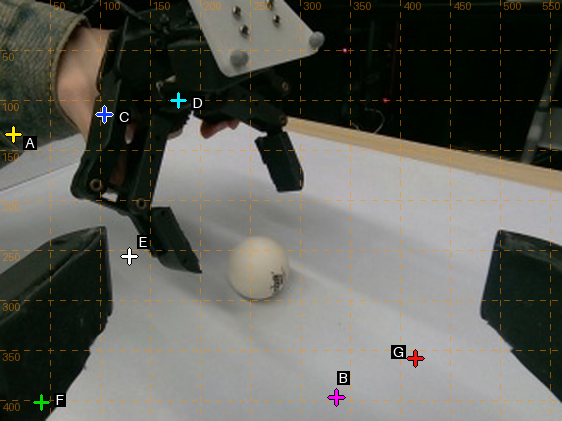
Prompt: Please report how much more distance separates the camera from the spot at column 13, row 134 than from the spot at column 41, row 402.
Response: 15.8 cm

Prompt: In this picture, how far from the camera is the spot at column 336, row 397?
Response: 19.0 cm

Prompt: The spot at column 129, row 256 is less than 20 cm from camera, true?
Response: no

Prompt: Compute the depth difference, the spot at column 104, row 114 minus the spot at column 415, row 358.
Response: -3.7 cm

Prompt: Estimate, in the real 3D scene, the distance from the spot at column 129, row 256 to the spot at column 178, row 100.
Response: 15.9 cm

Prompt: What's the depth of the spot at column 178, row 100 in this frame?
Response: 18.5 cm

